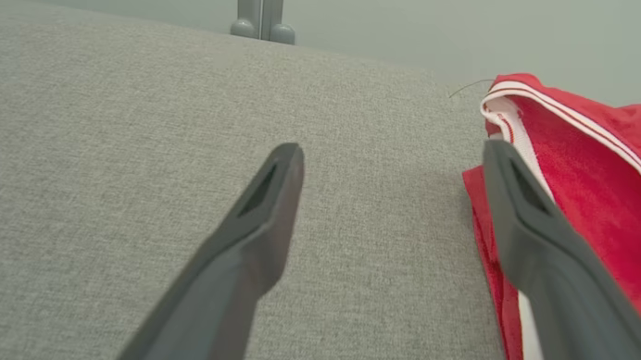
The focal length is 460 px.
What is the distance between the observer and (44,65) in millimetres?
324

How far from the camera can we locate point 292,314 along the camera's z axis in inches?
8.31

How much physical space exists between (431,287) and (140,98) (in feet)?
0.708

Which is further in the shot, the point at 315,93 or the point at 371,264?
the point at 315,93

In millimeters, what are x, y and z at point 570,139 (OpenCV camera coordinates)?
(124, -19, 212)

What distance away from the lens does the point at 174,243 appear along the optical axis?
0.228 m

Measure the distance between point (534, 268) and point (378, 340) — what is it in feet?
0.457

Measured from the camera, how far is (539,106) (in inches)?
8.44

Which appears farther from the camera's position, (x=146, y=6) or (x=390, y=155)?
(x=146, y=6)

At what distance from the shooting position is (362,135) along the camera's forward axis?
0.306m

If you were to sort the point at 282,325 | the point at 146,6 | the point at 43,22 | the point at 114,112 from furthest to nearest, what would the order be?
the point at 146,6
the point at 43,22
the point at 114,112
the point at 282,325

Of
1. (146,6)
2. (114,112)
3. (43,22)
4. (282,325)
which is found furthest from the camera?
(146,6)

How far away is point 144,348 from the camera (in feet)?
0.224

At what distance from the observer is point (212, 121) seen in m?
0.296

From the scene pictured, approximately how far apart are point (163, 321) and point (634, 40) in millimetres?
820

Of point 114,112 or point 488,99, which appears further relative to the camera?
point 114,112

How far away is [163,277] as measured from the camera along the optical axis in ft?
0.711

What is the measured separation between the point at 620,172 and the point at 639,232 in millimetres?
29

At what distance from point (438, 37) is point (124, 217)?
0.573 meters

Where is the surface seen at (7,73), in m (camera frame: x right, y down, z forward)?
(-0.202, -0.070, 0.310)

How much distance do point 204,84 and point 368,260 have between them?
17.8 centimetres

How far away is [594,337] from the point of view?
6.3 cm

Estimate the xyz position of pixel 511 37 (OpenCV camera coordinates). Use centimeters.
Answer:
(30.2, -22.2, 66.6)
